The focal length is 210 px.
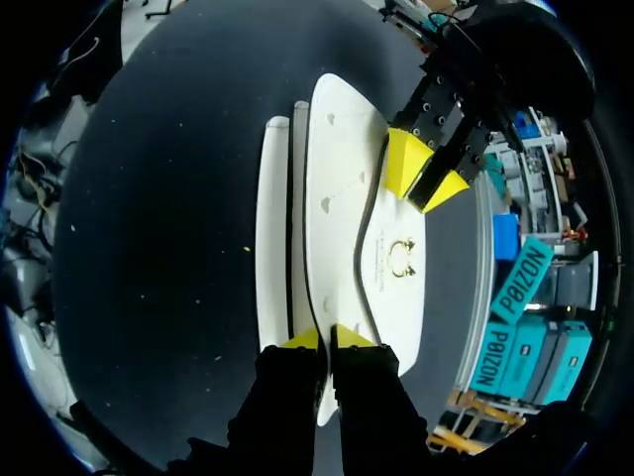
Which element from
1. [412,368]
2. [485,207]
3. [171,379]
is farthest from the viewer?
[485,207]

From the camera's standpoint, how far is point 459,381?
0.703 metres

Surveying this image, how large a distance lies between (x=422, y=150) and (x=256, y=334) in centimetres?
15.6

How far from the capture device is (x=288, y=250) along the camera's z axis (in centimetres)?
13.8

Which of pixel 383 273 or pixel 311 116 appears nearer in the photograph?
pixel 311 116

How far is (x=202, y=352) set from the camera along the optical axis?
0.103 m

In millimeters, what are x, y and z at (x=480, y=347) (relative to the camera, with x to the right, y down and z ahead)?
(693, 458, 686)

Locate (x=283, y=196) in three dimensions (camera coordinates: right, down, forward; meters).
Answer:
(-0.030, -0.034, 0.139)

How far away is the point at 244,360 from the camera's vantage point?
0.390 feet

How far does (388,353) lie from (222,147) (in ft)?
0.483

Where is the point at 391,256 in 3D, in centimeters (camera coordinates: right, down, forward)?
(4.5, 0.7, 14.3)

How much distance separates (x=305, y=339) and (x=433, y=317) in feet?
0.855

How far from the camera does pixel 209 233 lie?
0.110 m

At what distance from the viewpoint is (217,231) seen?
11.3cm

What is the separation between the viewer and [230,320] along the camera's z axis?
0.381 feet

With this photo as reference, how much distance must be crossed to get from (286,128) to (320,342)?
0.479ft

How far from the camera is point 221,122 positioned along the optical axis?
0.110 meters

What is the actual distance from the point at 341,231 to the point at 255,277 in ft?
0.211

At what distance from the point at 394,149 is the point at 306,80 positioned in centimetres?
12.0

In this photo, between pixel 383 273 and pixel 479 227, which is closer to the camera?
pixel 383 273

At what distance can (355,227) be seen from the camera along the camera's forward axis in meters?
0.121

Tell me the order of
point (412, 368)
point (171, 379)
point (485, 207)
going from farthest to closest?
point (485, 207), point (412, 368), point (171, 379)
